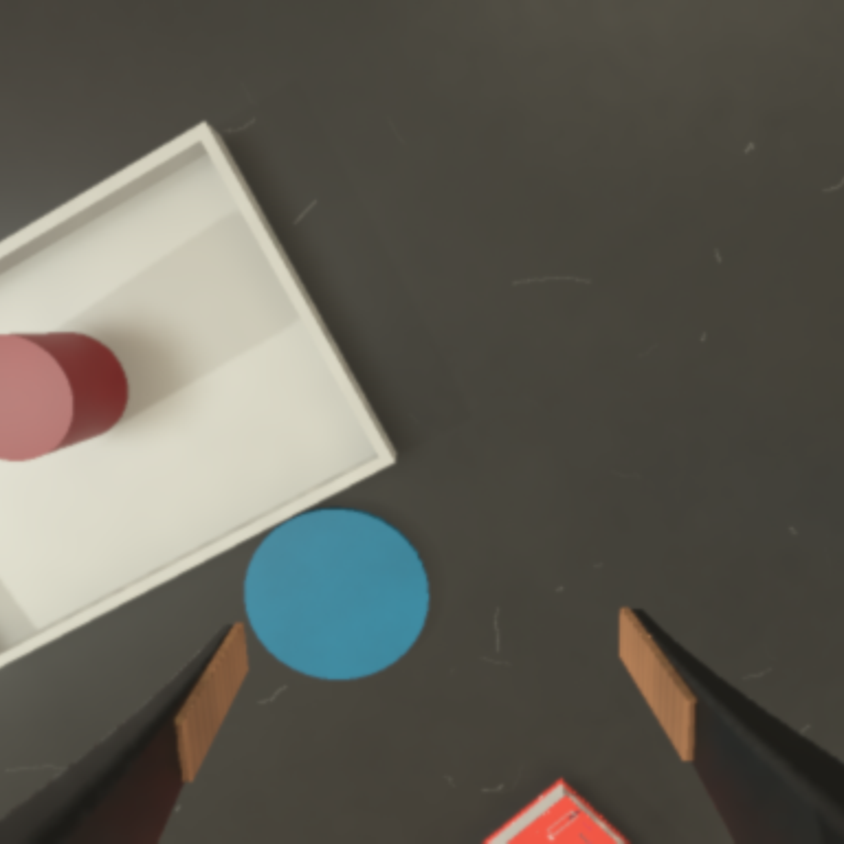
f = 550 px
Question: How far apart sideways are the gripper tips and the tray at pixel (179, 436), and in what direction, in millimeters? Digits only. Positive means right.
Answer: -116

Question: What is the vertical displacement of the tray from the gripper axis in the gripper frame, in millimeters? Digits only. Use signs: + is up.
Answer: 19

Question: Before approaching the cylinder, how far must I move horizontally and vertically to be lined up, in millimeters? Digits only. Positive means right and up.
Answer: -151, 44

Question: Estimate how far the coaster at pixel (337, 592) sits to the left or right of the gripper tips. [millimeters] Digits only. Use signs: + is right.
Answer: -44

